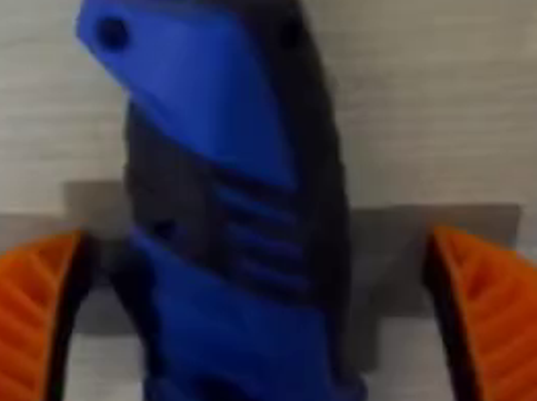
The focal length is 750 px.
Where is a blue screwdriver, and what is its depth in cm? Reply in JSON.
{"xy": [237, 181], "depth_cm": 17.6}
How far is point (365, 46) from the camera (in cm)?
16.7
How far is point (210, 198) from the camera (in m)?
0.18
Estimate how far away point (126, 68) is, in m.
0.17
